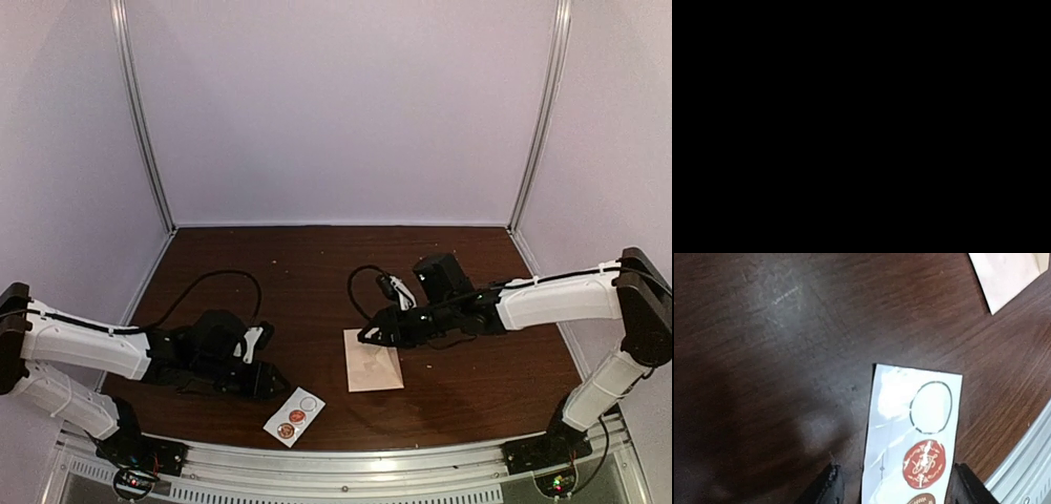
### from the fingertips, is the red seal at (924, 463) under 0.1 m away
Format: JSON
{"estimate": true}

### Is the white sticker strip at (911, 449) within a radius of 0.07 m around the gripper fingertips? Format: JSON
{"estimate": true}

